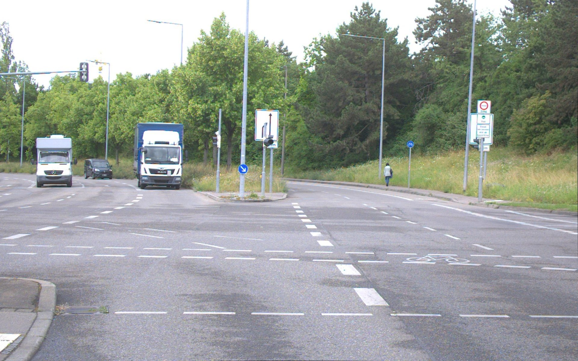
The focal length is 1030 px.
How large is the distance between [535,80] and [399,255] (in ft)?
199

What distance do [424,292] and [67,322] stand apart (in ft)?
14.6

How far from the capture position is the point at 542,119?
7096 centimetres

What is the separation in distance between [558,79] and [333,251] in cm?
6002

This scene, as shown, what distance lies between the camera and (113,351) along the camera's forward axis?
8.29m

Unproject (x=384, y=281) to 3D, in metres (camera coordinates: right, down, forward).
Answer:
(1.26, 1.35, 13.36)

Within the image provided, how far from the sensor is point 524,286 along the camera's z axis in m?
13.0

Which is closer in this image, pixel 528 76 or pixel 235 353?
pixel 235 353

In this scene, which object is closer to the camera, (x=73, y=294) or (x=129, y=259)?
(x=73, y=294)

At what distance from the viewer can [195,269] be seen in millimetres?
14558

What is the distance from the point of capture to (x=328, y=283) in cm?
1307

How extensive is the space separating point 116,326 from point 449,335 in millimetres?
3012

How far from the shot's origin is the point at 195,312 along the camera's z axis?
10.4 meters

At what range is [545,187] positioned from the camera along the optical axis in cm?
4739

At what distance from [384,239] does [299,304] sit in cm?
1096

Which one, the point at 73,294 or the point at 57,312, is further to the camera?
the point at 73,294

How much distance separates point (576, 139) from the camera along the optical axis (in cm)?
6965

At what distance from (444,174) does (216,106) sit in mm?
16658

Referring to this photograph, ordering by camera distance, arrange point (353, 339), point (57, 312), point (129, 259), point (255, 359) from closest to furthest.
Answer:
point (255, 359), point (353, 339), point (57, 312), point (129, 259)

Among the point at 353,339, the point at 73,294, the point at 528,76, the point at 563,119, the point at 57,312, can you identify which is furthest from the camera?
the point at 528,76

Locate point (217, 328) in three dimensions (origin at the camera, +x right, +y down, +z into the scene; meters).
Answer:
(-0.63, 1.38, 9.45)

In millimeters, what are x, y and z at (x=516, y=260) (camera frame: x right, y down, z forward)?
(3751, 1362, 16888)

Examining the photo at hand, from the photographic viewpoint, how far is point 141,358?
26.1 feet
